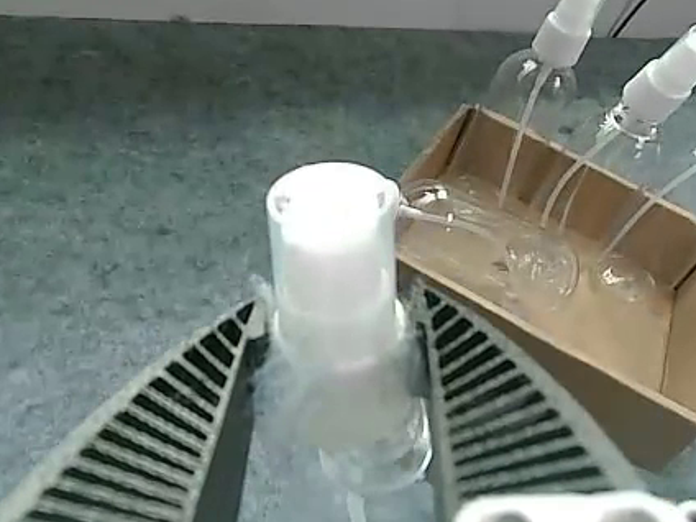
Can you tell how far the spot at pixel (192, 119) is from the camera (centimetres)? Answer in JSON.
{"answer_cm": 38.3}
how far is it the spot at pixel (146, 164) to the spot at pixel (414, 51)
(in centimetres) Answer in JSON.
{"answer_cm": 22.2}
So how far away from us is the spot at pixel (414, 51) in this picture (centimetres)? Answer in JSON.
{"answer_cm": 49.3}
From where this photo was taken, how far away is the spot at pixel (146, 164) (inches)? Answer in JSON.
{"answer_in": 13.8}
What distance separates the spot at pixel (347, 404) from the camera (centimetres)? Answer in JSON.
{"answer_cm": 12.2}
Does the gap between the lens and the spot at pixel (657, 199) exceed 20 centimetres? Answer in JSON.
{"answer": true}
